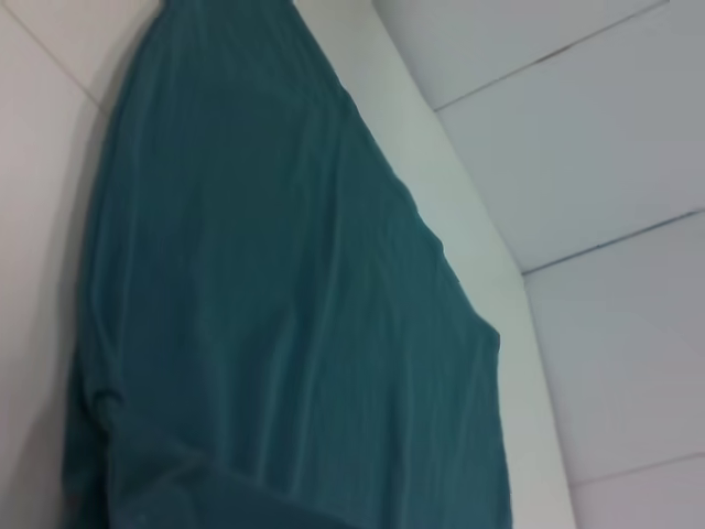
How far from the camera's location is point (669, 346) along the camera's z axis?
965 mm

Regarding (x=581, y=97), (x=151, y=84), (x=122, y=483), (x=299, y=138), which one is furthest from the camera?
(x=581, y=97)

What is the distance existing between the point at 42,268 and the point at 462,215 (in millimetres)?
707

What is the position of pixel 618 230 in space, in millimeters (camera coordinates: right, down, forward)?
(442, -62, 1096)

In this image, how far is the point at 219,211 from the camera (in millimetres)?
341

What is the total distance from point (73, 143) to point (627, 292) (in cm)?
95.7

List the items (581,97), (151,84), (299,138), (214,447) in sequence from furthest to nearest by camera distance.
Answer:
1. (581,97)
2. (299,138)
3. (151,84)
4. (214,447)

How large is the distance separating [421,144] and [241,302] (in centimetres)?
52.5

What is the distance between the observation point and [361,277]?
19.17 inches

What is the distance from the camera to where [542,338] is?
1085mm

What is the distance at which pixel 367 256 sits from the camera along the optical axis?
510 millimetres

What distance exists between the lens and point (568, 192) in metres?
1.04

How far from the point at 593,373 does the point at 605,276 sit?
0.17 m

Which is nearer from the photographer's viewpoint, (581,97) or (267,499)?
(267,499)

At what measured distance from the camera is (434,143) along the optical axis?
2.894 feet

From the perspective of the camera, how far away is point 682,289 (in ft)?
3.29

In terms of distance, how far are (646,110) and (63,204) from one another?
0.88 m

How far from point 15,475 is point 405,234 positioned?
0.45 m

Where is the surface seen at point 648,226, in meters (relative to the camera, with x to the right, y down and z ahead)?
(0.484, -0.068, 1.084)

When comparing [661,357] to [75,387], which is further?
[661,357]

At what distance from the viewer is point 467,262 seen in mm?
827

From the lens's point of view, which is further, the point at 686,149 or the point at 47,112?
the point at 686,149

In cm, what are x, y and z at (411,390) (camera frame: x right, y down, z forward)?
(4.9, 9.0, 49.6)
